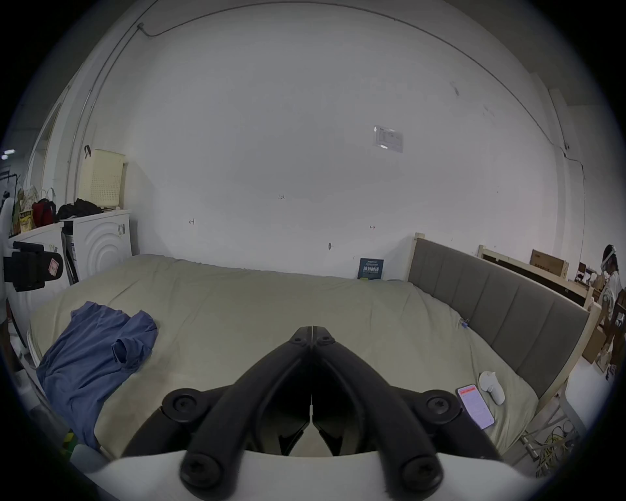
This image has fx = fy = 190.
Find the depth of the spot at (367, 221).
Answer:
From the lens, the spot at (367, 221) is about 1184 mm away.
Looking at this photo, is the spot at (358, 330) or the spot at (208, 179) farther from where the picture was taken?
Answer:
For the spot at (358, 330) versus the spot at (208, 179), the deeper object is the spot at (208, 179).
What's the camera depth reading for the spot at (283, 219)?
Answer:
Looking through the camera, the spot at (283, 219) is about 1156 mm away.
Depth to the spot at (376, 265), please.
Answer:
The distance from the camera to the spot at (376, 265) is 1251 mm.
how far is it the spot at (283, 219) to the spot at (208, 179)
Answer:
Measured point to point, the spot at (283, 219) and the spot at (208, 179) are 599 mm apart.
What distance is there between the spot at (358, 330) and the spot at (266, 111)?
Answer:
Measured in 3D, the distance from the spot at (358, 330) to the spot at (266, 111) is 1367 mm.
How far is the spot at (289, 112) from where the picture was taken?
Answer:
The distance from the camera to the spot at (289, 112) is 1000 mm.
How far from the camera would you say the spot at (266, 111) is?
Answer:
The spot at (266, 111) sits 988 mm from the camera.
